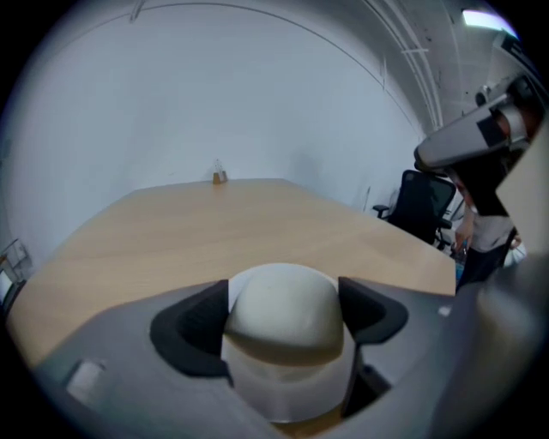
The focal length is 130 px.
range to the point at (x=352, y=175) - 121.6 centimeters
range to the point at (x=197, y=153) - 62.2 centimeters
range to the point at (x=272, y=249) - 20.5 centimeters
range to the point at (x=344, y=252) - 20.4 centimeters
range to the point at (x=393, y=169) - 159.8 centimeters
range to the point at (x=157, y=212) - 29.2 centimeters
